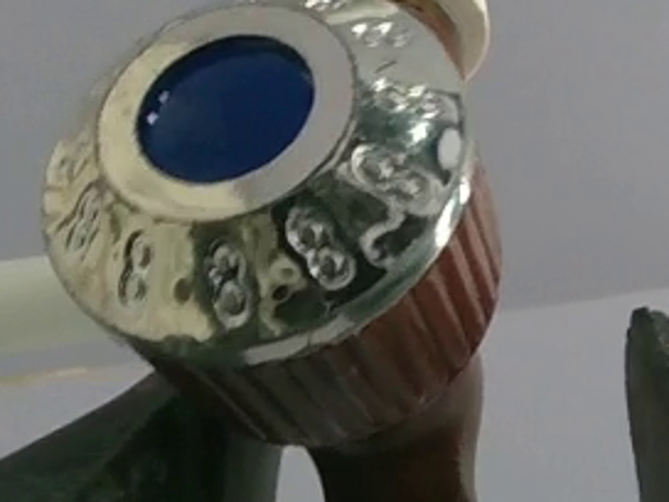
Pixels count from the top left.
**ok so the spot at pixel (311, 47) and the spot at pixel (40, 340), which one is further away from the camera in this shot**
spot at pixel (40, 340)

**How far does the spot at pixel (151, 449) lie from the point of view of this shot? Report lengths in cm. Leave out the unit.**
10

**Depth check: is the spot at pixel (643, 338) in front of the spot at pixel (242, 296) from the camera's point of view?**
No

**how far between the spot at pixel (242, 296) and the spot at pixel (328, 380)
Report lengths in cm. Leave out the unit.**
1

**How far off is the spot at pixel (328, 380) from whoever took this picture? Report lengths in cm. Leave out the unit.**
9

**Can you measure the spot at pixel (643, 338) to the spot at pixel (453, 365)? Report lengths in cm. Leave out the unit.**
4

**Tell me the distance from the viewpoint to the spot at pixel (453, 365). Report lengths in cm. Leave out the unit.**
10

